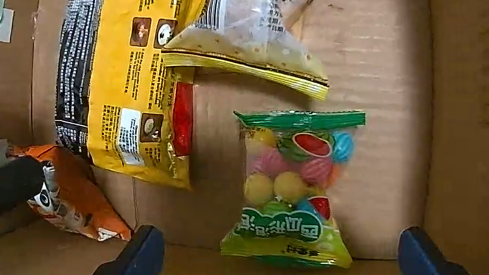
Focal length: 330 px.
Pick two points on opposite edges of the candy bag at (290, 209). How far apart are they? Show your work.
Real size: about 8.8 cm
Endpoints: (285, 264), (300, 112)
Apparent size = sqrt((300 - 285)^2 + (264 - 112)^2) = 153 px
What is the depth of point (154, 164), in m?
0.19
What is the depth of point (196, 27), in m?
0.14
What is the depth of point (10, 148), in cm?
21.2
